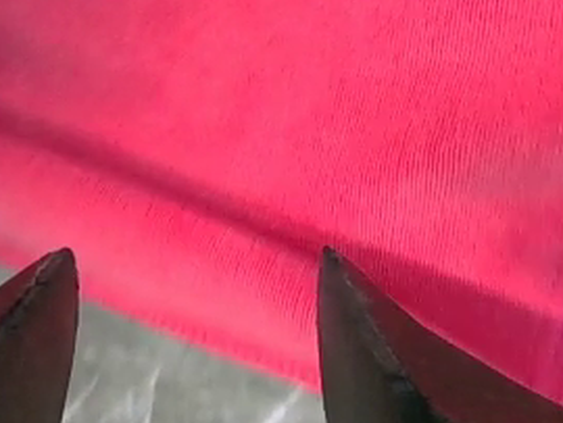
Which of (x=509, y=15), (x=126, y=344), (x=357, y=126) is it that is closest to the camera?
(x=509, y=15)

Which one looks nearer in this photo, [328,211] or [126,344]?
[328,211]

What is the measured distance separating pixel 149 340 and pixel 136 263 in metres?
0.046

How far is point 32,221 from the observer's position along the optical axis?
242 millimetres

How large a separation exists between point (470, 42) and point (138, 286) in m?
0.114

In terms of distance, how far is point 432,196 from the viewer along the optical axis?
0.213 metres

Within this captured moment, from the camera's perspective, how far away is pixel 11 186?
0.794 feet

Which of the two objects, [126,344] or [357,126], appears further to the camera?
[126,344]

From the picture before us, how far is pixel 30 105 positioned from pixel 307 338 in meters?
0.108

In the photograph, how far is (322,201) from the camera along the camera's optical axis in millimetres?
223

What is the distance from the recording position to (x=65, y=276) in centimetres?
13.7

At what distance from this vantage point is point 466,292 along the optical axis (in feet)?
0.707

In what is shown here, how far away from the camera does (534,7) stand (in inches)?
7.57

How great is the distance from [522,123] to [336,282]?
92 mm

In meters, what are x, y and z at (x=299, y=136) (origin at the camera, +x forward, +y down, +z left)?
(0.221, -0.020, -0.004)

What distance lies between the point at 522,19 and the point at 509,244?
0.182ft

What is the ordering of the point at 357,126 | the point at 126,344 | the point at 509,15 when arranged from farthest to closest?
1. the point at 126,344
2. the point at 357,126
3. the point at 509,15

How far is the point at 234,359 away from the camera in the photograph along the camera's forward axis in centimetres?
25.8

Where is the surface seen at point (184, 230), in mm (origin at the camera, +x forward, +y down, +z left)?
(230, 5, 28)

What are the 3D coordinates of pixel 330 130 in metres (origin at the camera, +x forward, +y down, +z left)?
(0.218, -0.022, -0.013)

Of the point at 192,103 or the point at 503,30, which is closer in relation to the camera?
the point at 503,30

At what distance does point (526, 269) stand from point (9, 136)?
0.505ft

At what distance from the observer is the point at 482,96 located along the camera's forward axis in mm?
202
